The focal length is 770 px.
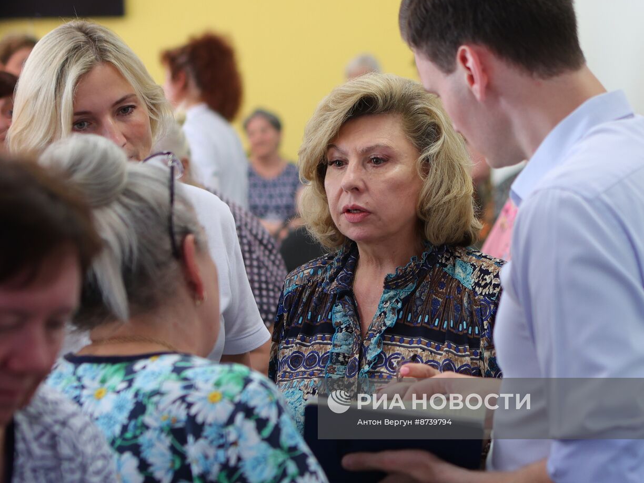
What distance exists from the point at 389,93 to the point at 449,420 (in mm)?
1225

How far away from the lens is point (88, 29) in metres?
2.19

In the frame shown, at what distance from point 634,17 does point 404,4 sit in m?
2.51

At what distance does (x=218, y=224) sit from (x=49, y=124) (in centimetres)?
52

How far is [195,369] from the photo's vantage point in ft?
4.05

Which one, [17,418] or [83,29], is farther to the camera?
[83,29]

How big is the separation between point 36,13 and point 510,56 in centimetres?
718

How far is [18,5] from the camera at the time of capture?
24.7ft

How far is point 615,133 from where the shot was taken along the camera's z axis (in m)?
1.35

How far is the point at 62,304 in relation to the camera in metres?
0.97

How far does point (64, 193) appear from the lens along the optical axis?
3.26 feet

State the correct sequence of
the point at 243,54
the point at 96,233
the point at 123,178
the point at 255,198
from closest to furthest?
the point at 96,233 → the point at 123,178 → the point at 255,198 → the point at 243,54

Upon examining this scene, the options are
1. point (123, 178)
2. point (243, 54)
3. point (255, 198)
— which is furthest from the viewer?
point (243, 54)

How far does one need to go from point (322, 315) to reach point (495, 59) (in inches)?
42.9

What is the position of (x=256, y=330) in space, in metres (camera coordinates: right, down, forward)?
(-0.19, 0.26, 2.23)

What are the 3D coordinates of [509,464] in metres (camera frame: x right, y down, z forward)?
(0.36, 0.43, 1.49)

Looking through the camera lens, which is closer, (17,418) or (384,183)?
(17,418)

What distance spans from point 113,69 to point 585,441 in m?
1.58

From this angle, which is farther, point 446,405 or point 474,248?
point 474,248

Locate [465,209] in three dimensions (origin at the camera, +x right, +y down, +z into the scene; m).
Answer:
(0.44, -0.10, 2.35)

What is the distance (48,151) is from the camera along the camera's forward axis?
1.29 metres

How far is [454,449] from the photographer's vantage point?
1483mm

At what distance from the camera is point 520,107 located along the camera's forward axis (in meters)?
1.40
